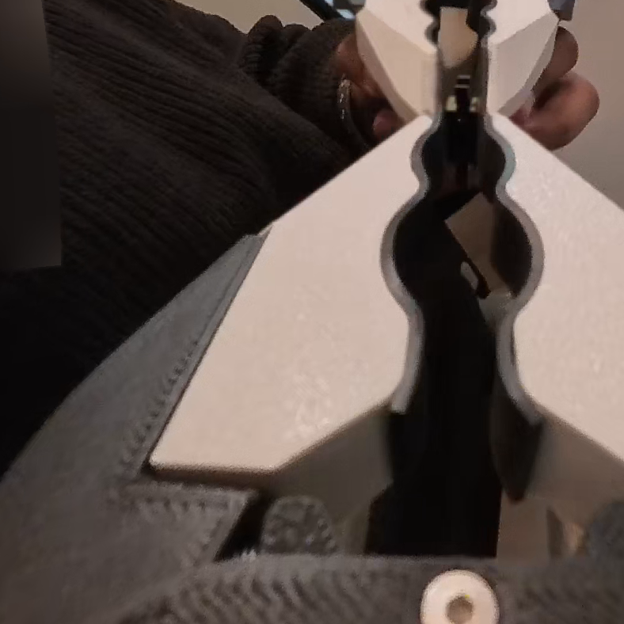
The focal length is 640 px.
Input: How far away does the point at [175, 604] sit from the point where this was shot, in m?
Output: about 0.060 metres
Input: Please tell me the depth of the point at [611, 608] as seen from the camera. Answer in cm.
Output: about 5.2 centimetres
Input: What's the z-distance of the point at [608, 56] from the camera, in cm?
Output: about 33.0 centimetres
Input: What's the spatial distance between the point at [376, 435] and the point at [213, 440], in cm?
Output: about 1.7 centimetres
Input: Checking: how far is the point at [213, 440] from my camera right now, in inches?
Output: about 3.0 inches
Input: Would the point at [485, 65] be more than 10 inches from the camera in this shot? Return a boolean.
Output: false
